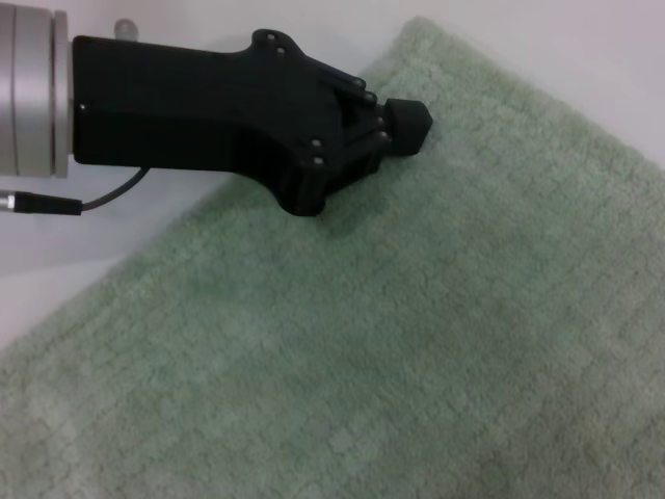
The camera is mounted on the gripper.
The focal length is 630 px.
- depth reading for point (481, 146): 0.274 metres
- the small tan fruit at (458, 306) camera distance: no small tan fruit visible
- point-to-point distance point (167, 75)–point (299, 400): 0.127 metres
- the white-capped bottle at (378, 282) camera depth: white-capped bottle not visible
